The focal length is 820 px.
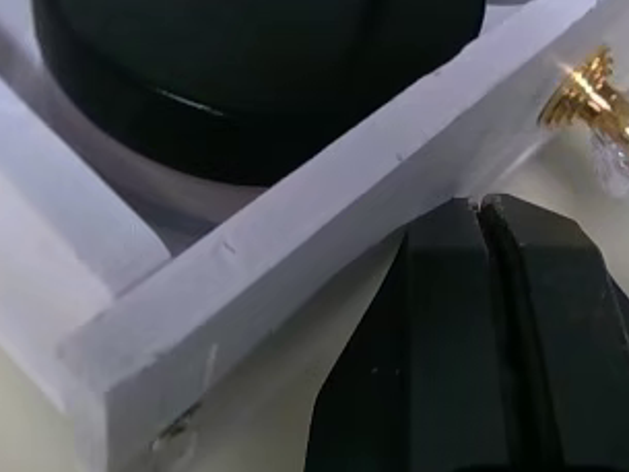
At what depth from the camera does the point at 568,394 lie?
0.199 feet

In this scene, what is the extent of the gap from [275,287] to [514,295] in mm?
21

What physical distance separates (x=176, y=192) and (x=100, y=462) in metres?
0.030

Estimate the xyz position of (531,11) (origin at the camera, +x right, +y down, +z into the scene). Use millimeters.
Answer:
(22, -22, 78)

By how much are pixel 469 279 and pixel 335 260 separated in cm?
1.2

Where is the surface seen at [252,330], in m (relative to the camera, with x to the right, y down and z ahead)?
(-0.005, 0.008, 0.070)

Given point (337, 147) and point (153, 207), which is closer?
point (337, 147)

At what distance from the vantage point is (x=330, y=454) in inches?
2.54

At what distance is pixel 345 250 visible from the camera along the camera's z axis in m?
0.074

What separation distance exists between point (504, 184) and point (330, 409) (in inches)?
2.34

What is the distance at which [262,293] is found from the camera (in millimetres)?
65

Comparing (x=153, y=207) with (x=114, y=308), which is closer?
(x=114, y=308)

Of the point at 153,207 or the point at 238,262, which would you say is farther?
the point at 153,207

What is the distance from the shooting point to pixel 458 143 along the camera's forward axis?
78 millimetres

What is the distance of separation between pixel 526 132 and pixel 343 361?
46 millimetres

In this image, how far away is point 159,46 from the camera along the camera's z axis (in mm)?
76

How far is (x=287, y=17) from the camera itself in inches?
3.17

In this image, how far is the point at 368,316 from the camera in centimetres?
7.6

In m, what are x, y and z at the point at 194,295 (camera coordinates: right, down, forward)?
(-0.008, 0.004, 0.060)

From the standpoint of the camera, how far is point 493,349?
2.58 inches

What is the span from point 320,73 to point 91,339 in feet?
0.112
